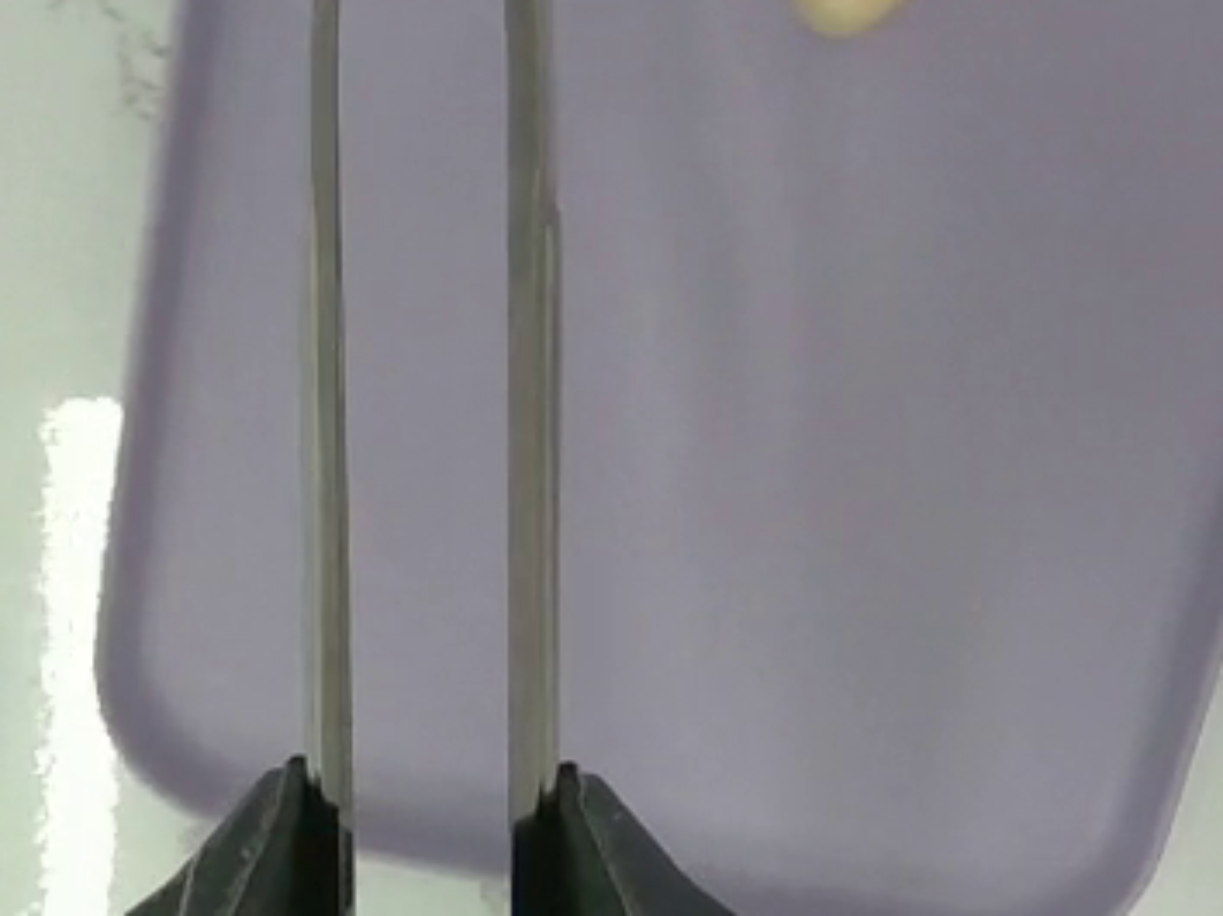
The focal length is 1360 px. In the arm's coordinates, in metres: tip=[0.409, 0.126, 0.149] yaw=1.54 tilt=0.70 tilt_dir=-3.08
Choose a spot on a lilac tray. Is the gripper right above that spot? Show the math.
Lilac tray: pixel (944, 298)
Where the gripper would land: (485, 606)
Error right in the picture: about 0.090 m
Error up in the picture: about 0.063 m
Picture right, in the arm's axes = (cos(yaw), sin(yaw)) = (cos(1.54), sin(1.54)) = (0.031, 1.000)
Picture up, in the arm's axes = (-sin(yaw), cos(yaw)) = (-1.000, 0.031)
Move = error right * picture right + error up * picture up = 0.090 * (0.031, 1.000) + 0.063 * (-1.000, 0.031) = (-0.060, 0.092) m
Goal = tip + move = (0.409, 0.126) + (-0.060, 0.092) = (0.349, 0.218) m
Length of the move = sqrt((-0.060)^2 + 0.092^2) = 0.110 m
Lined up (within 0.02 m)? 0.110 >= 0.02, so no
